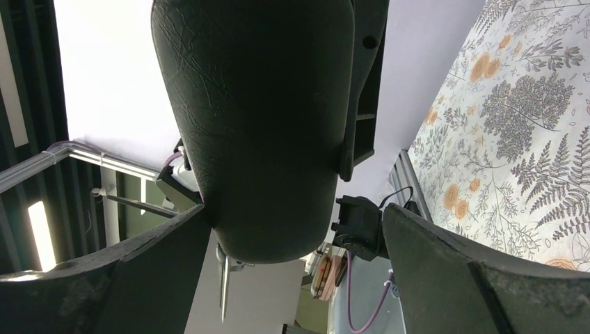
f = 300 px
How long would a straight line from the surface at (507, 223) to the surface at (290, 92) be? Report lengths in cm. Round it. ~34 centimeters
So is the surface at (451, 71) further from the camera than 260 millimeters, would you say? Yep.
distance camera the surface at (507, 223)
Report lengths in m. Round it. Roughly 0.33 meters.
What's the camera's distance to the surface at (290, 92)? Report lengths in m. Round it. 0.10 meters from the camera.
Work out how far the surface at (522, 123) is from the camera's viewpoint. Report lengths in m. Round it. Roughly 0.35 meters.
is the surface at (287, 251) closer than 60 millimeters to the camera Nope.
